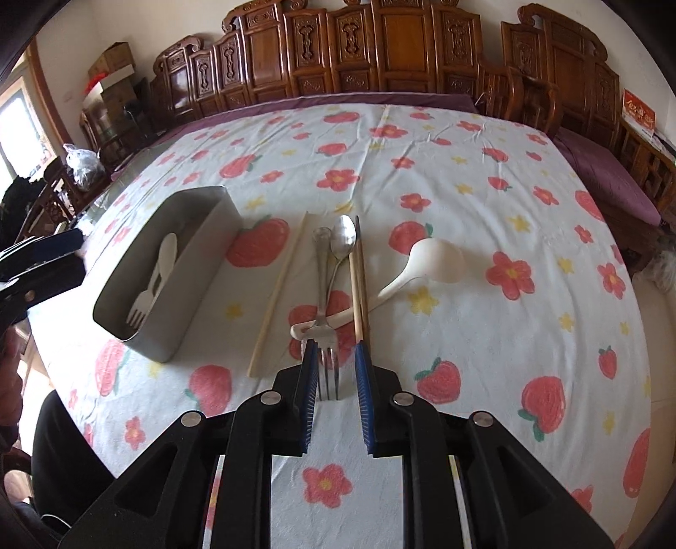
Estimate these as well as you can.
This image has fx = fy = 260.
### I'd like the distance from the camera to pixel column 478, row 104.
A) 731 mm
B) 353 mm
A

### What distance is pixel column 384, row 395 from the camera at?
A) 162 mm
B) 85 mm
B

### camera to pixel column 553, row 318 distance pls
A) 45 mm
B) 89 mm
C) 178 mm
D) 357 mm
C

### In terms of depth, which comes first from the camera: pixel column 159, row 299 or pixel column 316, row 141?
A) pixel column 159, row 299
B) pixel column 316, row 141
A

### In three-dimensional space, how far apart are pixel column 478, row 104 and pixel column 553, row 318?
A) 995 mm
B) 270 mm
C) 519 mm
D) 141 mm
A

